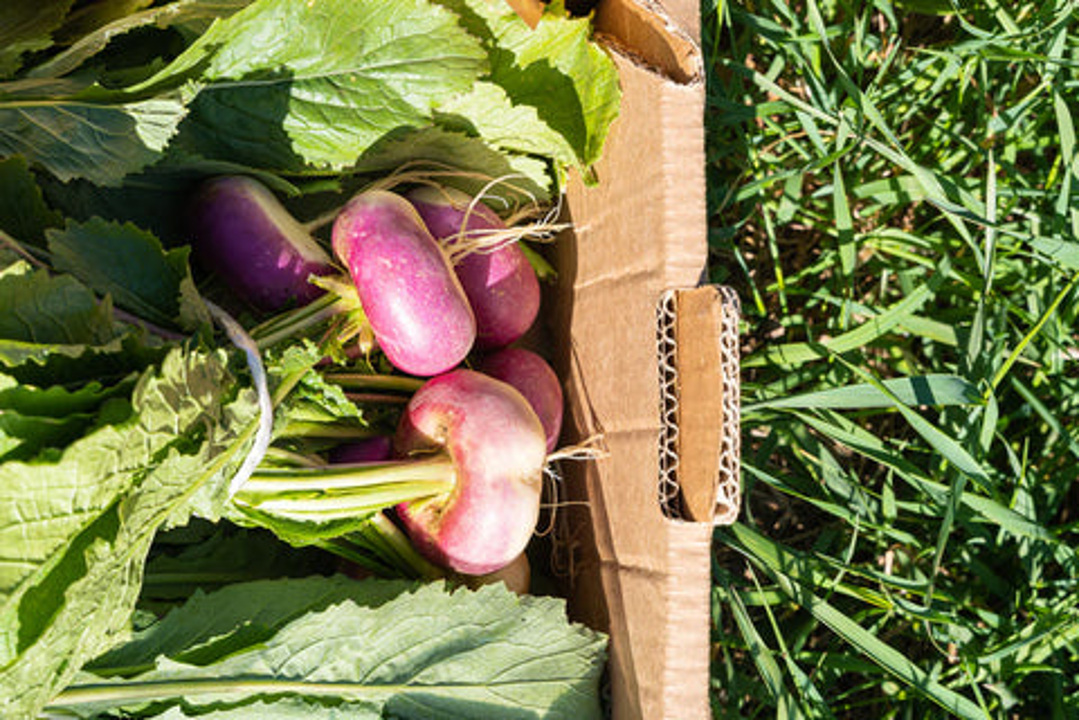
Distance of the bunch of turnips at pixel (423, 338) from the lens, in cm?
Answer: The camera is 53 centimetres from the bunch of turnips at pixel (423, 338).
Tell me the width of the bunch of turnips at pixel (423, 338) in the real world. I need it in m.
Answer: Approximately 0.17 metres.
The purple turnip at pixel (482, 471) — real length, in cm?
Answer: around 8 centimetres
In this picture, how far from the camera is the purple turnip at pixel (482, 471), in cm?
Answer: Maybe 54 centimetres.
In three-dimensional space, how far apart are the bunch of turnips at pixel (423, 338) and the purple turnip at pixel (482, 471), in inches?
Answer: approx 2 inches
